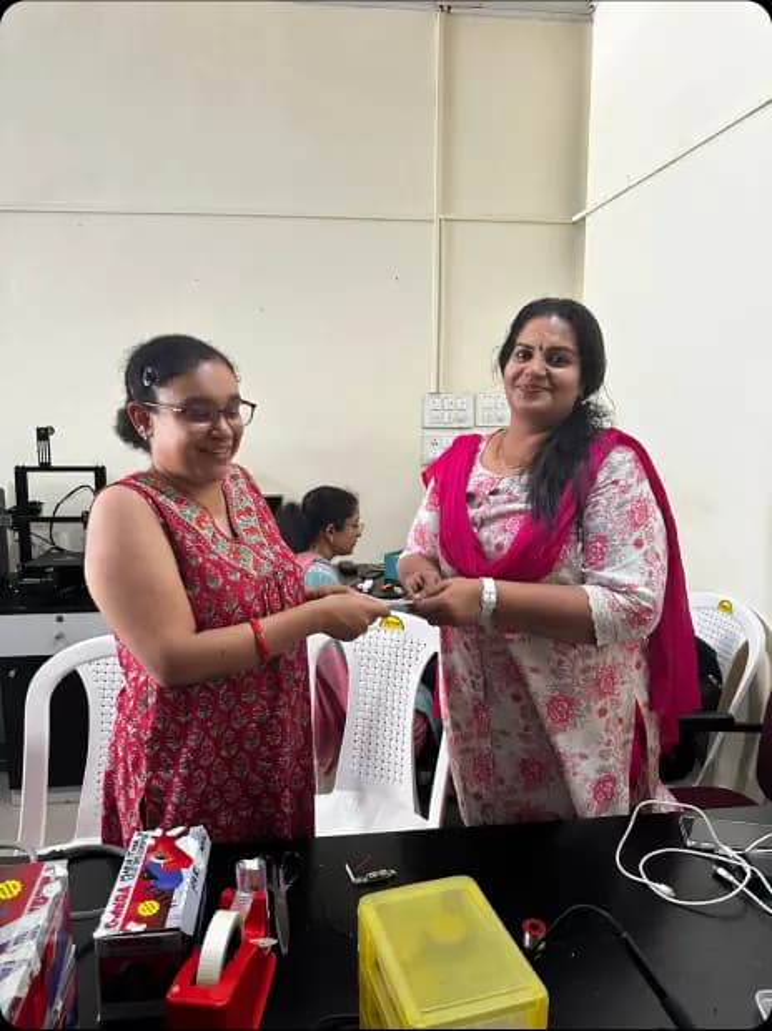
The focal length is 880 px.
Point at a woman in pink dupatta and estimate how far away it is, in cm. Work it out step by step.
Position in the image: (554, 592)
Endpoints: (539, 303), (564, 817)
Apparent size = sqrt((564 - 539)^2 + (817 - 303)^2) = 515 px
Physical size ≈ 73.3 cm
Depth = focal length * physical size / apparent size = 880 * 73.3 / 515 = 125.3 cm
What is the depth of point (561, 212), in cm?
128.8
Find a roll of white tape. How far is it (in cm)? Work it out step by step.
Position in the image: (218, 945)
Endpoints: (203, 985), (233, 910)
Apparent size = sqrt((233 - 203)^2 + (985 - 910)^2) = 81 px
Physical size ≈ 8.3 cm
Depth = focal length * physical size / apparent size = 880 * 8.3 / 81 = 90.2 cm
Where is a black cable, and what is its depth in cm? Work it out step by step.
Position in the image: (634, 957)
Endpoints: (563, 912), (696, 1025)
Apparent size = sqrt((696 - 563)^2 + (1025 - 912)^2) = 175 px
Physical size ≈ 19.6 cm
Depth = focal length * physical size / apparent size = 880 * 19.6 / 175 = 98.6 cm
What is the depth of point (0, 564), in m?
1.345
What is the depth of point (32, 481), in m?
1.277
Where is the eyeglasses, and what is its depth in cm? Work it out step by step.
Position in the image: (210, 411)
Endpoints: (142, 403), (253, 414)
Apparent size = sqrt((253 - 142)^2 + (414 - 403)^2) = 112 px
Physical size ≈ 14.8 cm
Depth = focal length * physical size / apparent size = 880 * 14.8 / 112 = 116.3 cm
